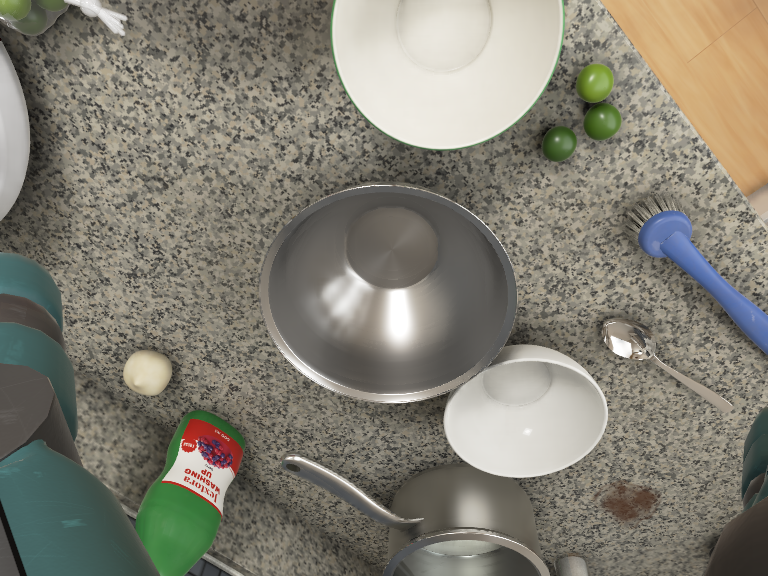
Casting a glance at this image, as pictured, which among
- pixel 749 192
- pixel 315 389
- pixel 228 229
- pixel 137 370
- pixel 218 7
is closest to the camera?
pixel 218 7

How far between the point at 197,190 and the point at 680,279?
1.441ft

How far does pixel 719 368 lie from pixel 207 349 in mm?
515

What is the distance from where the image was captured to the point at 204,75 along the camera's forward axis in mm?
477

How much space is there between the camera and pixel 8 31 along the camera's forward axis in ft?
1.53

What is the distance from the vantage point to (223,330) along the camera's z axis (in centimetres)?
60.9

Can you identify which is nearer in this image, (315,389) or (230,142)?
(230,142)

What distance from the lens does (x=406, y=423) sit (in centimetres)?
66.3

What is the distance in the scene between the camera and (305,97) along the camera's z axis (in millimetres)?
482

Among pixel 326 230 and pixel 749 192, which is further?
pixel 749 192

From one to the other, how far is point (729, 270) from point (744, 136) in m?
0.97

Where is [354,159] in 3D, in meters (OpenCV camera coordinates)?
(-0.025, -0.107, 0.507)

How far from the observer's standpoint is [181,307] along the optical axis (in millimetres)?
597

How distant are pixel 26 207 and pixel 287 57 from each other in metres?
0.28

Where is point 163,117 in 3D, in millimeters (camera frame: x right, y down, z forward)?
(-181, -140, 497)

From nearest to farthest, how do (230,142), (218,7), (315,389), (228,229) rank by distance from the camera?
(218,7) → (230,142) → (228,229) → (315,389)

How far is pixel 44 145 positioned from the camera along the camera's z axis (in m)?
0.52

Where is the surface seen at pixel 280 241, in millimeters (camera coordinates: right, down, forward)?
(-76, -34, 447)

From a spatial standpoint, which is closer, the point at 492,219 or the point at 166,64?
the point at 166,64

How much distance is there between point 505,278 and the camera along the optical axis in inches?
17.97

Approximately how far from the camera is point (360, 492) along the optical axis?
600 millimetres

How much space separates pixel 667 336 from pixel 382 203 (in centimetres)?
30.6

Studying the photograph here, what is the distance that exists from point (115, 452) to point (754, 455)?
0.60 meters
